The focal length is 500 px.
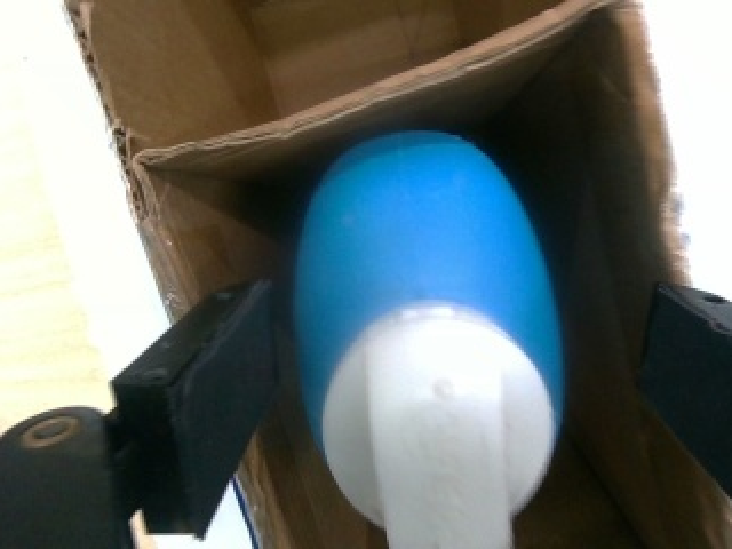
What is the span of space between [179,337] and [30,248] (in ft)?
0.871

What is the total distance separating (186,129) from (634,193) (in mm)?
105

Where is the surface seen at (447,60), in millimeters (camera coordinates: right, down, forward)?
(16, -41, 93)

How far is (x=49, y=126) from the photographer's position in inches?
10.77

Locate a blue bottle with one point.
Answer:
(428,264)

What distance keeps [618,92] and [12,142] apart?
30.7cm

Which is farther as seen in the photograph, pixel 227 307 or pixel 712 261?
pixel 712 261

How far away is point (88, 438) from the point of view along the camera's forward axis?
0.064m

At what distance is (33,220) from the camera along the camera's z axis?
28.8 centimetres

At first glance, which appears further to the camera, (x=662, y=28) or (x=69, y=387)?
(x=69, y=387)

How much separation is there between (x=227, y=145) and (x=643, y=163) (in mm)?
80

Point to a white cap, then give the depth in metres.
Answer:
(440, 422), 0.064 metres

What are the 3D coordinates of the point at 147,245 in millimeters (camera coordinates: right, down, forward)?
(-41, -5, 97)

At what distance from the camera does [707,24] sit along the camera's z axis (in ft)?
0.763

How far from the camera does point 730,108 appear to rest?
0.772 feet

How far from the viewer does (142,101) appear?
10.7cm

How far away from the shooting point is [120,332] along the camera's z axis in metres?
0.282

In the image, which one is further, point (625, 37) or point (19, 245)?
point (19, 245)

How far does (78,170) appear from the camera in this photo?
274 millimetres
